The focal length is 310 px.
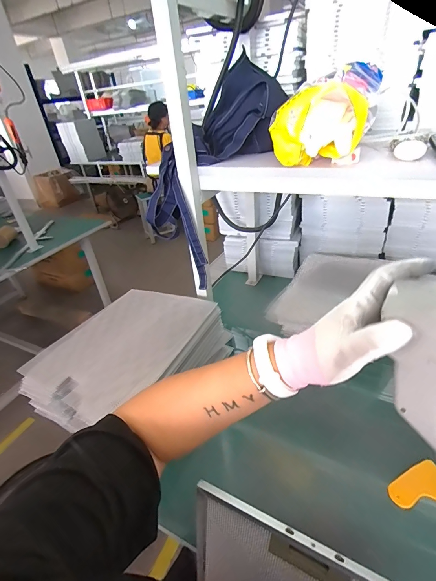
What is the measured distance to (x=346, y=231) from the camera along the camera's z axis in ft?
3.243

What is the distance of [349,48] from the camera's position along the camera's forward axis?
734 millimetres

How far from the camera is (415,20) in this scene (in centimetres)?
67.3

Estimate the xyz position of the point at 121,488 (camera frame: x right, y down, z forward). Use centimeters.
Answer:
(-9.6, 19.6, 30.4)

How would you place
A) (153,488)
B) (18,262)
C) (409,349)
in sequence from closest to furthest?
(409,349)
(153,488)
(18,262)

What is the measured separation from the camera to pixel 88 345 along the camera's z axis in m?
0.663

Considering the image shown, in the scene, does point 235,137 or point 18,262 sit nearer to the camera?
point 235,137

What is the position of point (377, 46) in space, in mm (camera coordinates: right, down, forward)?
(373, -570, 717)

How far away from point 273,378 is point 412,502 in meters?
0.406

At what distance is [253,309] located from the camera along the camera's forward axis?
1.155m

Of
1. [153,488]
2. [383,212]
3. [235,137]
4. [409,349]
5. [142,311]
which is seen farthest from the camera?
[383,212]

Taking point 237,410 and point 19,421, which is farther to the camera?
point 19,421

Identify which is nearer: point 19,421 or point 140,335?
point 140,335

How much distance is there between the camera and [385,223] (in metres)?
0.931

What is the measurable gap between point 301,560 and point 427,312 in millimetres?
314

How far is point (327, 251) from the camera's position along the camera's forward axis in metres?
1.049

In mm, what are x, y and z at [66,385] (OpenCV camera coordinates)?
(-286, 180, 579)

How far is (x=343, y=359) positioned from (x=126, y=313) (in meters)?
0.563

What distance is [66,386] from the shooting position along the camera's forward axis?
579mm

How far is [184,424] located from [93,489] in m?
0.103

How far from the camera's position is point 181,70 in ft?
1.721

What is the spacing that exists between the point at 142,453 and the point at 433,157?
60.4cm

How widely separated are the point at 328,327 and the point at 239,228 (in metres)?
0.742
